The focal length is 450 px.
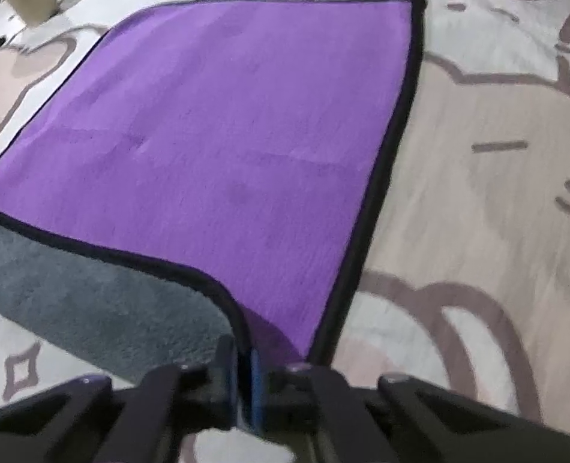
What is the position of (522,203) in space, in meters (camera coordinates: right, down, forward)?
(0.122, -0.015, 0.205)

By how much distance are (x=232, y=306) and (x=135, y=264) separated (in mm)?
62

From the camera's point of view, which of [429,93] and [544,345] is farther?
[429,93]

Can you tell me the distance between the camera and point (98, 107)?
0.308m

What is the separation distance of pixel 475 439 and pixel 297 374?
0.044 metres

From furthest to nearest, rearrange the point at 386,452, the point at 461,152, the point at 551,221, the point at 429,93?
the point at 429,93 → the point at 461,152 → the point at 551,221 → the point at 386,452

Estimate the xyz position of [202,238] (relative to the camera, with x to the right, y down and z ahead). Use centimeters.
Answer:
(-4.1, 0.3, 22.2)

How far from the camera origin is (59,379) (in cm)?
19.1

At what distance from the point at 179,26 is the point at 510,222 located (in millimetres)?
311

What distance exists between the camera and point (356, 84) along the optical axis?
0.885 ft

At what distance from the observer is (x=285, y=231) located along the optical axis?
0.216m

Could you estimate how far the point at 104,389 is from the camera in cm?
7.9

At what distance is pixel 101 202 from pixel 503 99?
256mm

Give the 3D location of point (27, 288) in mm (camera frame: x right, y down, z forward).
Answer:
(-137, 30, 208)

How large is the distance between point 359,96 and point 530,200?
0.119 meters

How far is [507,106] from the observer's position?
9.66 inches

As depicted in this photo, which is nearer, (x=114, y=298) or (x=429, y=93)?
(x=114, y=298)

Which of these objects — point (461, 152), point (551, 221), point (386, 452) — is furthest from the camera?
point (461, 152)

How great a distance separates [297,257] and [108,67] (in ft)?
0.843

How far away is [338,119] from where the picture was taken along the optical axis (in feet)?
0.834

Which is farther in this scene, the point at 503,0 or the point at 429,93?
the point at 503,0

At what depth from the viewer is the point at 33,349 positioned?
0.203 metres

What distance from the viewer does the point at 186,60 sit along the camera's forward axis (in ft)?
1.052
